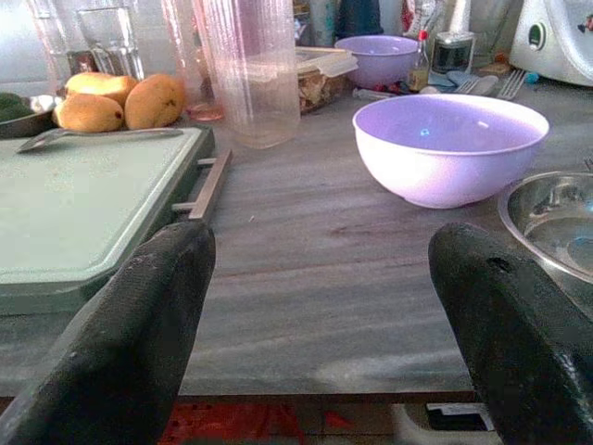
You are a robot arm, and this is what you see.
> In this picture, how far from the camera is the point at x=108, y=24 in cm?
58.7 cm
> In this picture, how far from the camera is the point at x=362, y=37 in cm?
63.1 cm
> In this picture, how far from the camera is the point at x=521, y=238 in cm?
20.3 cm
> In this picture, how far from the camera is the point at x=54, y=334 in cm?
20.1 cm
